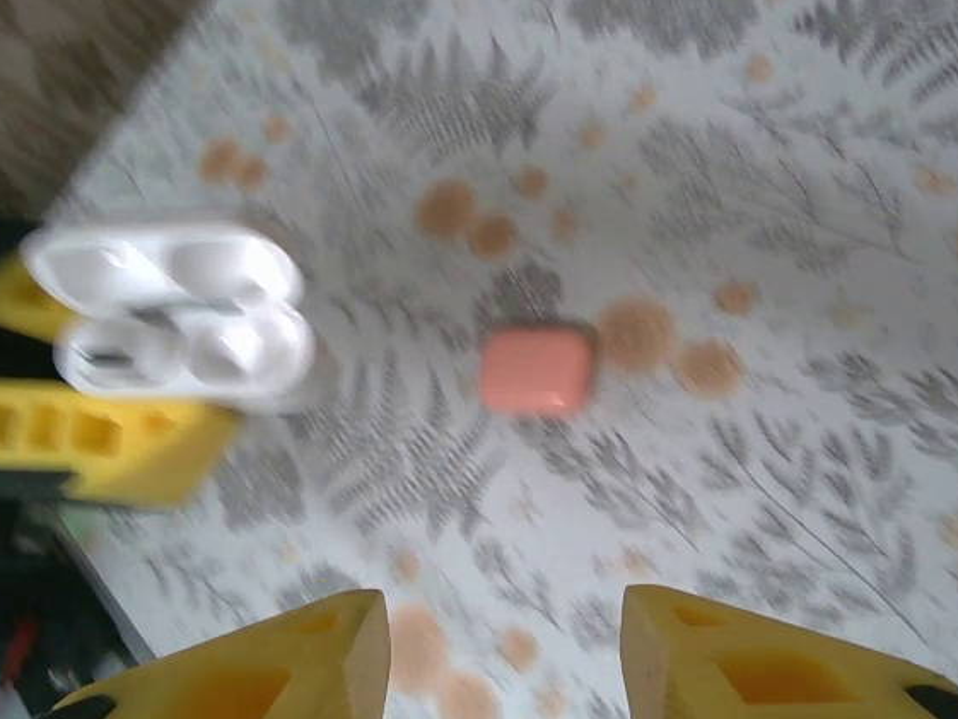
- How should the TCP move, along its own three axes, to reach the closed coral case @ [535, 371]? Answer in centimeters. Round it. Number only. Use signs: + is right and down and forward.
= 2, 7, 23
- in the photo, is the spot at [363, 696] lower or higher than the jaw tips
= Lower.
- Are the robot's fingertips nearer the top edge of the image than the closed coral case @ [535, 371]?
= No.
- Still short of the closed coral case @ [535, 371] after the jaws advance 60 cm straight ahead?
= No.
